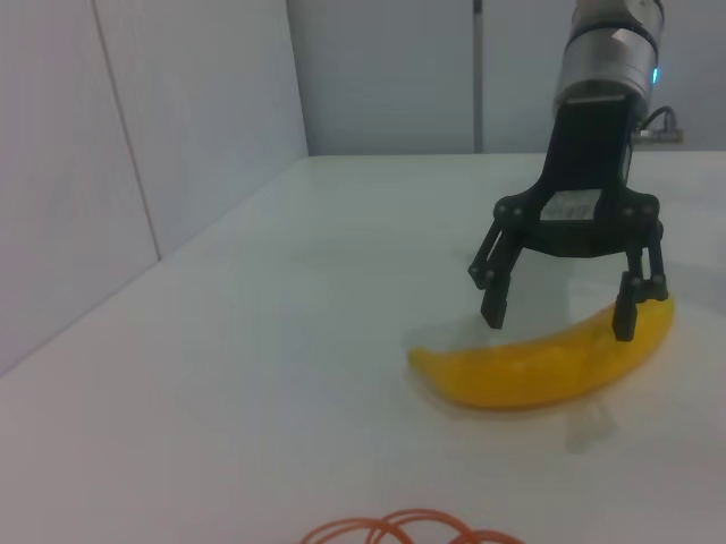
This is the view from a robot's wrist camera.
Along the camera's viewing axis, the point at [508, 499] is 34 centimeters out.
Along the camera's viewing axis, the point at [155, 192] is 64 centimeters out.
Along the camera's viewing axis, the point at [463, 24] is 81 centimeters out.
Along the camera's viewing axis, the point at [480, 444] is 38 centimeters out.
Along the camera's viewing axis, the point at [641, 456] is 36 centimeters out.
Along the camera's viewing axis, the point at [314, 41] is 88 centimeters out.
